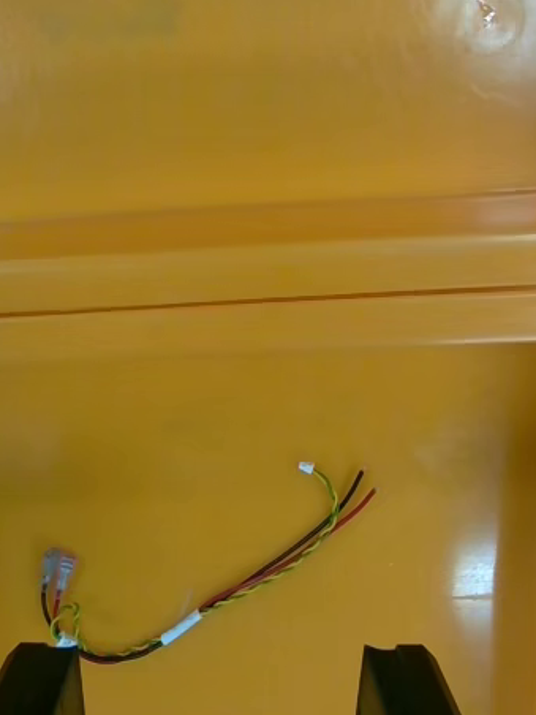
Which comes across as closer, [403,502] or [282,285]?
[282,285]

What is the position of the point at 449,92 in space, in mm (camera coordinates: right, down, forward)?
(62, -90, 217)

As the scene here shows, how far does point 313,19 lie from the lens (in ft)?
0.682

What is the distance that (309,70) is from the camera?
0.698 feet

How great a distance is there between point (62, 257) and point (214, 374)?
0.092 meters

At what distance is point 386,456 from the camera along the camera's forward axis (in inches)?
10.28

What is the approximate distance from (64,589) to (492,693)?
209 millimetres

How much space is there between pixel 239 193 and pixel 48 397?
111 mm

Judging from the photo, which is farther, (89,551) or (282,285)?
(89,551)

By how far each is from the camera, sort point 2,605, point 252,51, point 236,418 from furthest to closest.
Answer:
point 2,605, point 236,418, point 252,51

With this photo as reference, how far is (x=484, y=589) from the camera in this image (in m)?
0.284

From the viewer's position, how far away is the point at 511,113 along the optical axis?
0.220m

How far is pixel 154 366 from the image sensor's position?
24.5 cm

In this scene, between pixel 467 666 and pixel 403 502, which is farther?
pixel 467 666

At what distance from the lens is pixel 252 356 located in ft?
0.806

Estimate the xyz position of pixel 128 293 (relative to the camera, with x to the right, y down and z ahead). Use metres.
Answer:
(-0.039, -0.018, 0.171)

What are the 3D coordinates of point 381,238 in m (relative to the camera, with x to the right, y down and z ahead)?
(0.030, -0.032, 0.171)

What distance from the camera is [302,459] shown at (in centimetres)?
26.0

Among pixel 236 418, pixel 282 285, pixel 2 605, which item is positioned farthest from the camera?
pixel 2 605

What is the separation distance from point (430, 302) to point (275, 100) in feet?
0.309

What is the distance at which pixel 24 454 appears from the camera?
25.5cm
